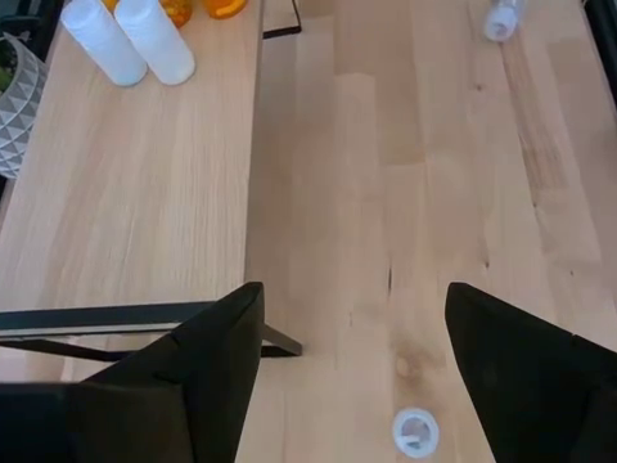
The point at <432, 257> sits 38.3 cm from the camera.
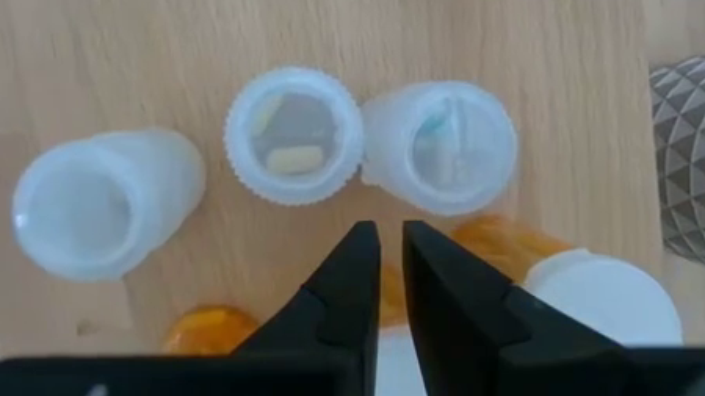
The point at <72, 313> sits 31.7 cm from the camera.
